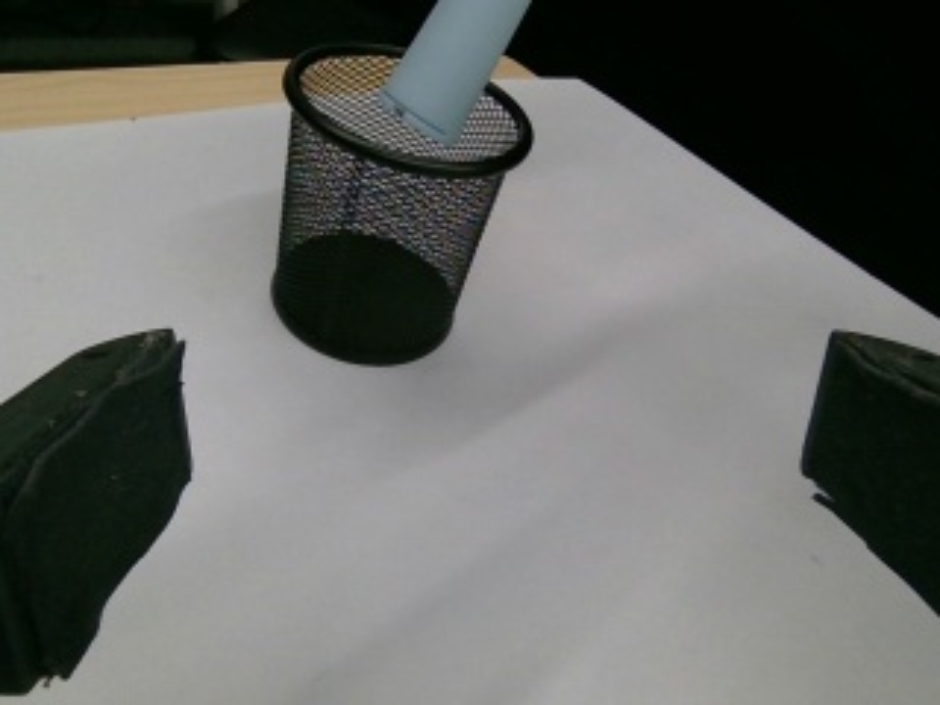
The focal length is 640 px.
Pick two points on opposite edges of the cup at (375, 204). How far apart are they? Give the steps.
Real size ≈ 7.6 cm
Endpoints: (283, 198), (488, 212)
Size in the image = √((488 - 283)² + (212 - 198)²) = 205 px
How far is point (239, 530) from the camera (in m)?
0.205
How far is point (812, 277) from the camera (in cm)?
43.6
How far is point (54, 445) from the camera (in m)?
0.060
